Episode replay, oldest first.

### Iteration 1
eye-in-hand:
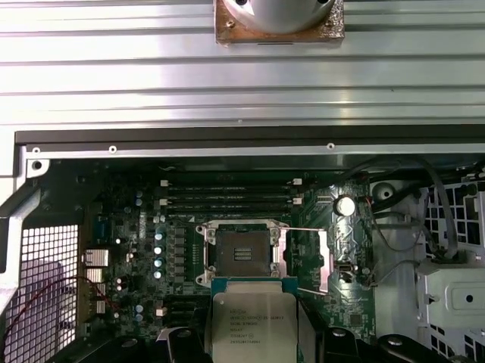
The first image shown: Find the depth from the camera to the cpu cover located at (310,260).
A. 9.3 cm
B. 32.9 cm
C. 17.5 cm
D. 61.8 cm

B. 32.9 cm


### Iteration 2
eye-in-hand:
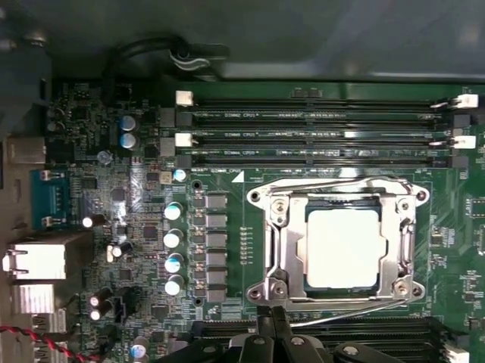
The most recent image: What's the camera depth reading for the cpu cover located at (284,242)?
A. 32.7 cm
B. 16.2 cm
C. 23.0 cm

B. 16.2 cm

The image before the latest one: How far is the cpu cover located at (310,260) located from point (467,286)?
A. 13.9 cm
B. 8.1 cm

A. 13.9 cm


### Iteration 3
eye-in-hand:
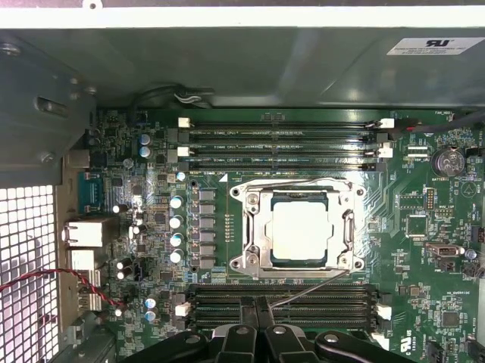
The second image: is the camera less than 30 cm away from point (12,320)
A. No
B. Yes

B. Yes


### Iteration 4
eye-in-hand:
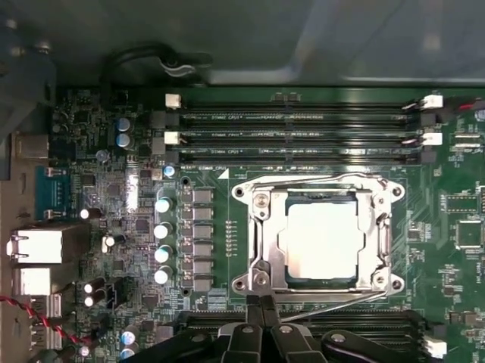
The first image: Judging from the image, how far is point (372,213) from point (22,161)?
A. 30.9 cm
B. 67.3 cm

A. 30.9 cm

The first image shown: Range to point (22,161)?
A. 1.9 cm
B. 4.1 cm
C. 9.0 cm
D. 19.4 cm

D. 19.4 cm

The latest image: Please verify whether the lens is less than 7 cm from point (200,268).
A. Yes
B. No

B. No

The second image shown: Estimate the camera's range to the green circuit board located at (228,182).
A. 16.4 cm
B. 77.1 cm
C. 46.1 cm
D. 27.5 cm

A. 16.4 cm

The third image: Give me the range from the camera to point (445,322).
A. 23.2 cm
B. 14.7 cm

A. 23.2 cm

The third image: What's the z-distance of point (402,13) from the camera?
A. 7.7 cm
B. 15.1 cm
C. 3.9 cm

A. 7.7 cm

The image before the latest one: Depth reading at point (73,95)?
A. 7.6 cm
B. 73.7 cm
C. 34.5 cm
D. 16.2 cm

D. 16.2 cm

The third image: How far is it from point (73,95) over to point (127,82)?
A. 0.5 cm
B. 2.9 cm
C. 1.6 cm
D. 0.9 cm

B. 2.9 cm

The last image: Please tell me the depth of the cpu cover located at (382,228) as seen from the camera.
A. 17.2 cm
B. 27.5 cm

A. 17.2 cm

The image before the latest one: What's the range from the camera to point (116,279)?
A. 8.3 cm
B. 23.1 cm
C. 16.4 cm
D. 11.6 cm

B. 23.1 cm

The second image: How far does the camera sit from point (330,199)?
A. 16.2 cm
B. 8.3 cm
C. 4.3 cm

A. 16.2 cm

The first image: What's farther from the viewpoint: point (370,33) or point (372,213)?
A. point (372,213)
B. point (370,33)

B. point (370,33)

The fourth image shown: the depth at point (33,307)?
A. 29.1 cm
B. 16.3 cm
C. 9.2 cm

B. 16.3 cm

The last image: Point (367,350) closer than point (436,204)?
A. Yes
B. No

A. Yes

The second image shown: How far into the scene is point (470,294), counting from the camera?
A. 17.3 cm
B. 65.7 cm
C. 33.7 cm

A. 17.3 cm

